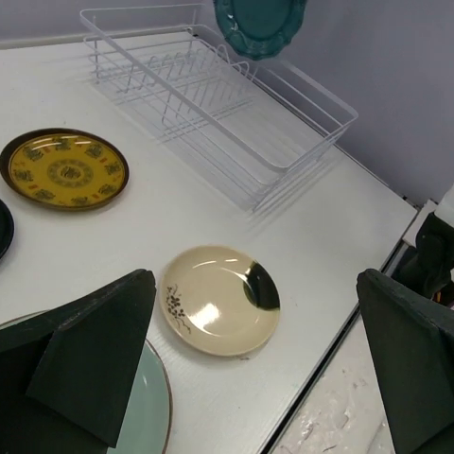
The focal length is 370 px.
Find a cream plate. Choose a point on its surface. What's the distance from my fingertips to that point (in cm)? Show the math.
Where the fingertips would meet: at (255, 272), depth ≈ 14.9 cm
Cream plate: at (218, 300), depth ≈ 46.2 cm
Forward = object depth - fingertip depth = 46.2 - 14.9 = 31.3 cm
Right of the fingertips ≈ -5.8 cm
Down from the fingertips ≈ 6.9 cm
Straight-line distance = √(forward² + right² + down²) = √(31.3² + (-5.8)² + 6.9²) = 32.6 cm
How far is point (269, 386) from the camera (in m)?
0.418
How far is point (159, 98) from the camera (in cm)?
68.1
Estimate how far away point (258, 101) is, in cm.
81.9
